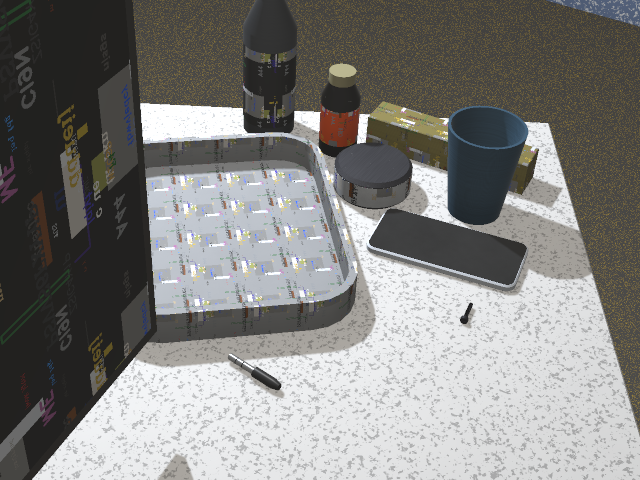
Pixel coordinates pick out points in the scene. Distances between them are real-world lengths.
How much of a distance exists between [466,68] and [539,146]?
188.8cm

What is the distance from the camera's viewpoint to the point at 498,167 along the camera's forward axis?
1.027 metres

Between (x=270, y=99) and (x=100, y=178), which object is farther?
(x=270, y=99)

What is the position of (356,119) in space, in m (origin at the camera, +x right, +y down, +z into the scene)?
(0.041, -0.136, 1.149)

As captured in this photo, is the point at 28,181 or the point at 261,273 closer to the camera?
the point at 28,181

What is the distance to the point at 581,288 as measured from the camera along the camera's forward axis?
3.318ft

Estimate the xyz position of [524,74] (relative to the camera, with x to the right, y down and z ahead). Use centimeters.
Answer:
(60.8, -49.2, 303.3)

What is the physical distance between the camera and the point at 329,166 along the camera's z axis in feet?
3.791

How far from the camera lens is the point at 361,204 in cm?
109.0

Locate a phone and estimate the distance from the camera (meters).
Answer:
[448,249], 1.036 meters

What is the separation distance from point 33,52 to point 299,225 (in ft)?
1.712

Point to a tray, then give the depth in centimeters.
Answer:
[245,237], 104.4 centimeters

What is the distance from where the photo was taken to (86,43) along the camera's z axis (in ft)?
2.017

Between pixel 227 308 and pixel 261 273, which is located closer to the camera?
pixel 227 308

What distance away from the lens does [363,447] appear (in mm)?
842

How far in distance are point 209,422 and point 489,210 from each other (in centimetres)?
39.2

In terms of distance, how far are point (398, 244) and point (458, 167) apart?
100 millimetres

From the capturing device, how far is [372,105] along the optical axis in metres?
2.855

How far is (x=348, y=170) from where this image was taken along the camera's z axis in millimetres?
1090
